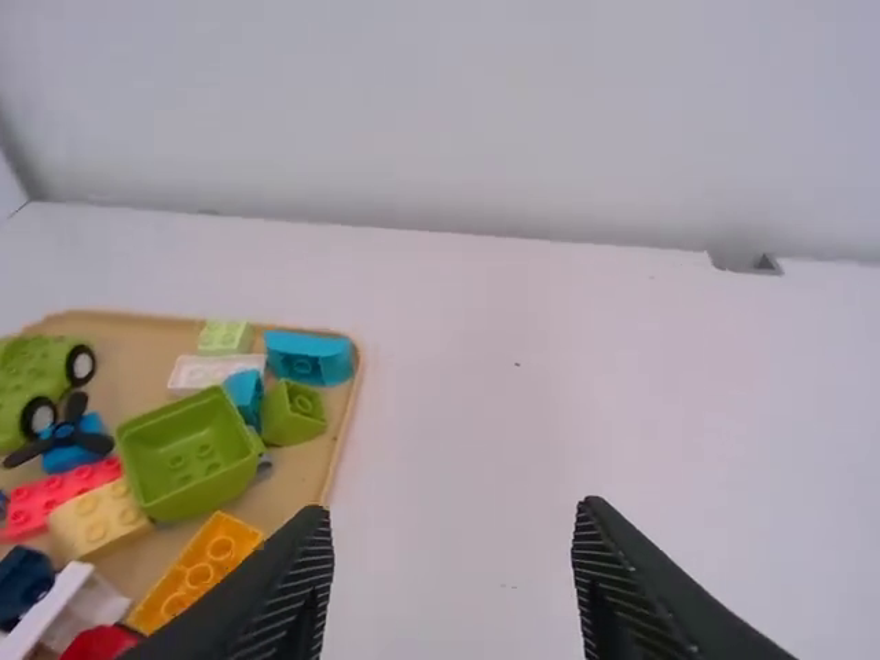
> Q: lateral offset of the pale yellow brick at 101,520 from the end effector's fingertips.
Just about 19.2 cm left.
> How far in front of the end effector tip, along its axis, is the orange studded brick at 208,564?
Estimated 12.7 cm.
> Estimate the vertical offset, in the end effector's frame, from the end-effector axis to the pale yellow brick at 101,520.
The up/down offset of the pale yellow brick at 101,520 from the tool axis, in the gripper's own frame, is 14.6 cm down.
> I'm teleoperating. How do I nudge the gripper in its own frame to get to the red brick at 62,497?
In the end effector's own frame, reaching the red brick at 62,497 takes a move of 22.9 cm left, 15.0 cm down and 16.8 cm forward.
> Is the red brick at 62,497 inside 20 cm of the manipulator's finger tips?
no
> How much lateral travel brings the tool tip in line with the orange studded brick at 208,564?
It comes to 12.8 cm left.
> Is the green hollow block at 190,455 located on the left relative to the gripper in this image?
yes
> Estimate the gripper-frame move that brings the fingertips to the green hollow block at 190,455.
The gripper should go 16.0 cm left, 13.7 cm down and 19.1 cm forward.
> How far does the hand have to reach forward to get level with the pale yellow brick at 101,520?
That'd be 14.6 cm.
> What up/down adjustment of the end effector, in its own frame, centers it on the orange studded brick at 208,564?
Move 15.7 cm down.
